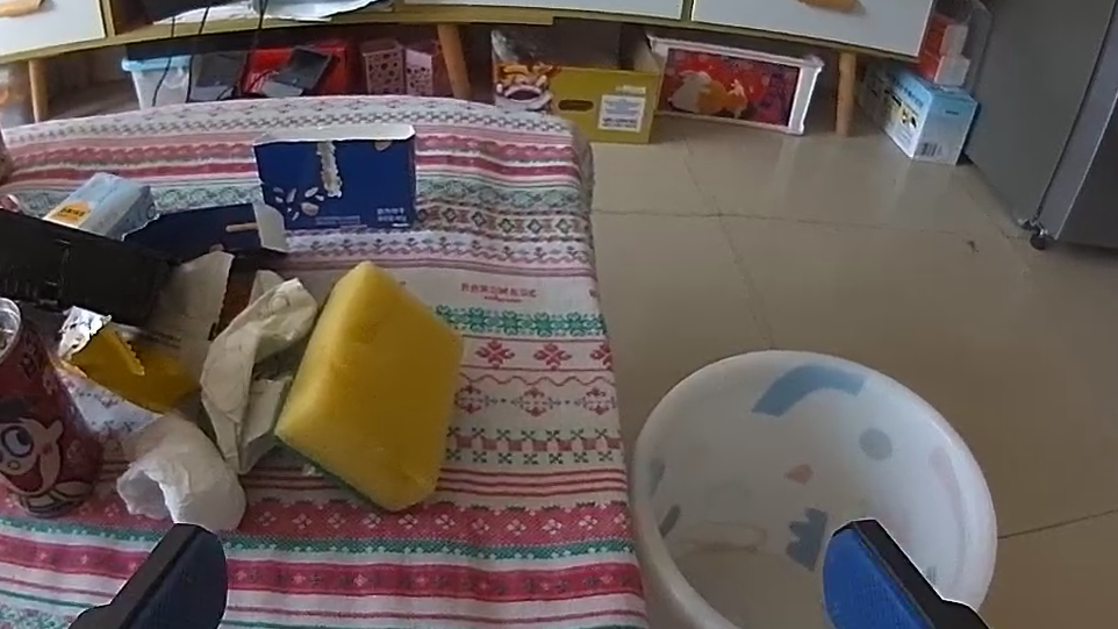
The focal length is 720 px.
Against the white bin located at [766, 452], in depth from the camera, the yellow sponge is closer.
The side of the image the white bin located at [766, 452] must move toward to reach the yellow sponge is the left.
